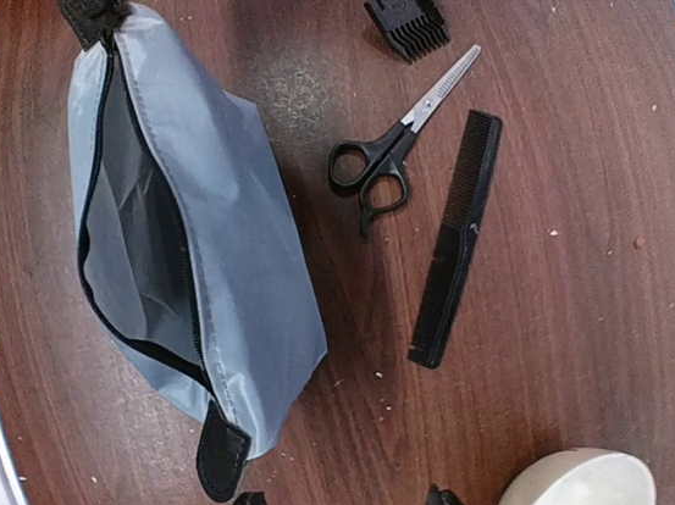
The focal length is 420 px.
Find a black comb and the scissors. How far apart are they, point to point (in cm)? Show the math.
Black comb: at (458, 237), depth ≈ 24.6 cm
Scissors: at (381, 155), depth ≈ 24.0 cm
Difference in the image plane ≈ 6.8 cm
Depth difference = 24.6 - 24.0 = 0.6 cm
Distance = √(difference in the image plane² + depth difference²) = √(6.8² + 0.6²) = 6.8 cm
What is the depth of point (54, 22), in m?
0.23
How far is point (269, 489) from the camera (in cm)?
23.6
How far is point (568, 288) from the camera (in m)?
0.26
